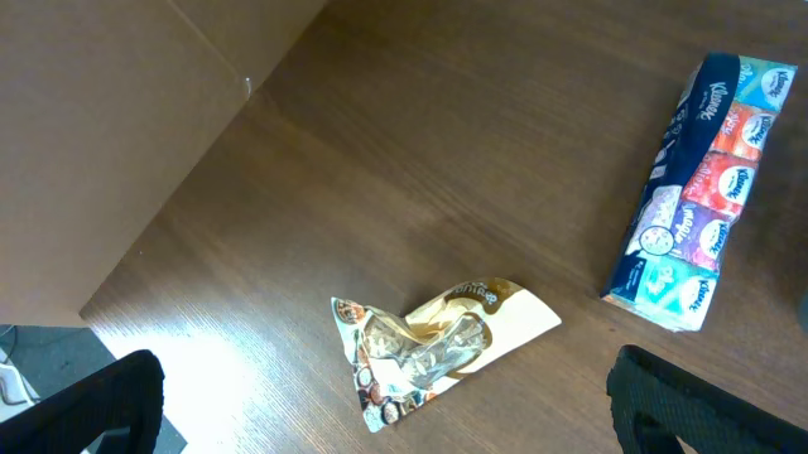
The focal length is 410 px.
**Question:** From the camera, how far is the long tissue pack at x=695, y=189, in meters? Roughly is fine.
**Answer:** 0.36 meters

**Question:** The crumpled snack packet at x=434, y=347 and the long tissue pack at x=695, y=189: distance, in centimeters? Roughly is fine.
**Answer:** 28 centimeters

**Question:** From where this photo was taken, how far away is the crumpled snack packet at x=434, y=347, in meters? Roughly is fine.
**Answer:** 0.39 meters

